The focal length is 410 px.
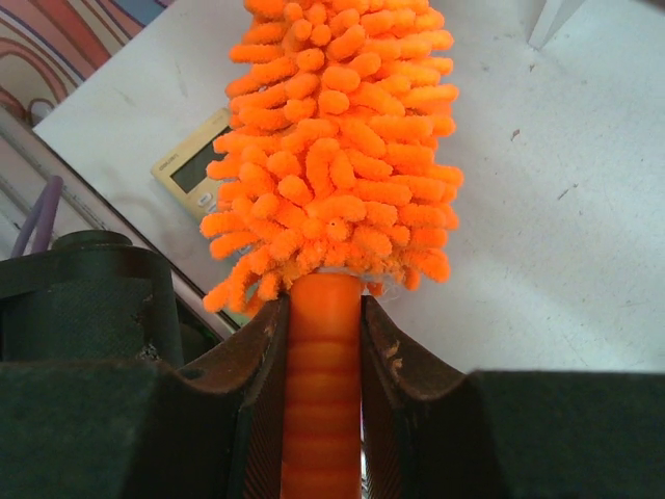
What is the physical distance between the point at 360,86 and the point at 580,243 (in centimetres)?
21.2

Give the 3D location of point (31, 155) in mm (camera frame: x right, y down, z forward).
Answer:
(-255, -84, 347)

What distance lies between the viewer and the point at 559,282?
0.875 ft

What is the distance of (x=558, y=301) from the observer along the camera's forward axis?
0.263 metres

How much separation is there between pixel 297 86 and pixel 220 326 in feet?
0.632

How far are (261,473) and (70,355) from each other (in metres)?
0.099

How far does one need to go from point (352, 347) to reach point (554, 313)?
19.4 centimetres

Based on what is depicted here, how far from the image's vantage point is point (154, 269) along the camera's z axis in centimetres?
16.9

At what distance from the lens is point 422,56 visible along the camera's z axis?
150 mm

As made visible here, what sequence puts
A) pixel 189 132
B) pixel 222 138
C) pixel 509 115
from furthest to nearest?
1. pixel 189 132
2. pixel 509 115
3. pixel 222 138

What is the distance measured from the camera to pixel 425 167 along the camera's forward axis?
0.135 meters

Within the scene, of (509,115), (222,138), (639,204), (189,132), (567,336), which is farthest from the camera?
(189,132)

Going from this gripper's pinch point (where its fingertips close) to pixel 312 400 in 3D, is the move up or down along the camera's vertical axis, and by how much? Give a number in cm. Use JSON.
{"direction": "down", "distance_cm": 2.4}

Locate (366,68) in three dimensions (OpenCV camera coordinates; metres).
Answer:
(0.012, -0.062, 0.137)

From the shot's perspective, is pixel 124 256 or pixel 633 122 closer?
pixel 124 256

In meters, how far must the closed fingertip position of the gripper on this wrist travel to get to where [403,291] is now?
0.136

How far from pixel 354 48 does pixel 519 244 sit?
0.193 m

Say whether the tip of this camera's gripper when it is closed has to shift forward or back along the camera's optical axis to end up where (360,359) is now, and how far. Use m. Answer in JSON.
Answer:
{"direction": "back", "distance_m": 0.025}

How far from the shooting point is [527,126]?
11.97 inches

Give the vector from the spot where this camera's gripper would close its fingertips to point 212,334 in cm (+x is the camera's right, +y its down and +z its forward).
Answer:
(-7.8, 3.6, 12.4)

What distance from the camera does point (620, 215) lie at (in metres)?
0.276

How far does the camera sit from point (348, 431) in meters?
0.114

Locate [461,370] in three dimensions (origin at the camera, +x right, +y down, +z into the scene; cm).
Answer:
(8.2, 7.3, 25.6)

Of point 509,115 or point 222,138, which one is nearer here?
point 222,138

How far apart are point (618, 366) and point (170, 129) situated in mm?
363

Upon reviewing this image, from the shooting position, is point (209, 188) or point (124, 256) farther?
point (209, 188)

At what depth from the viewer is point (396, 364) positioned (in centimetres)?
8.3
